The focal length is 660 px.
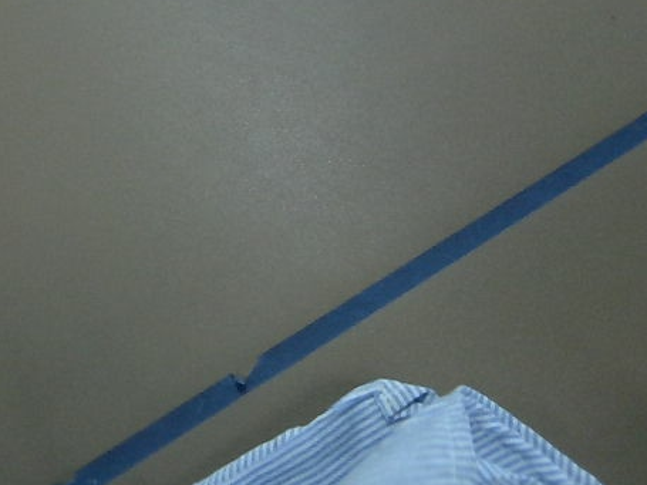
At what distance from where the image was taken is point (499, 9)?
0.320m

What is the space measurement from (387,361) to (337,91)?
0.419 ft

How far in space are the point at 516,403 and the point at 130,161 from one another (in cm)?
19.0

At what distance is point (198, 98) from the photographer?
30.6 cm

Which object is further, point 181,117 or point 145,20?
point 145,20

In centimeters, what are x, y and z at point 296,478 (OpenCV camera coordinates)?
(-0.9, 8.1, 22.9)

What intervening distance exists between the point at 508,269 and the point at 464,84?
9.1cm

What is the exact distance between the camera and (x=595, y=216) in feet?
0.900

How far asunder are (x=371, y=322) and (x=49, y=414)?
12.9 centimetres

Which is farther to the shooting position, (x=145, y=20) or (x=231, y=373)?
(x=145, y=20)

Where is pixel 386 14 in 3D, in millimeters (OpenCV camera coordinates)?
(31, -112, 322)

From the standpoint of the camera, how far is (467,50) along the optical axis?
31.1 cm

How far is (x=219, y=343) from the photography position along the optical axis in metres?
0.258

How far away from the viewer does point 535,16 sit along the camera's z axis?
317mm

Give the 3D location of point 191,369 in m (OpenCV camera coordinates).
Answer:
(-0.051, 0.049, 0.254)

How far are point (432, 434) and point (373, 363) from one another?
0.138 ft

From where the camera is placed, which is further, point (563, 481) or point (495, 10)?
point (495, 10)

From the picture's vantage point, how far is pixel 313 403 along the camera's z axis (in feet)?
0.811

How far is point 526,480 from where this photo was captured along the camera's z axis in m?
0.222

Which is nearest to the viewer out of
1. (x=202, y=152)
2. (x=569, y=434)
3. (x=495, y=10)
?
(x=569, y=434)

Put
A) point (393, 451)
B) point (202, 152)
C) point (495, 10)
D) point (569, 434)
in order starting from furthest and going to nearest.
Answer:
point (495, 10) → point (202, 152) → point (569, 434) → point (393, 451)

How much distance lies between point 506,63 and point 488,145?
0.046 metres

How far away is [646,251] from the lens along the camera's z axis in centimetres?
26.8
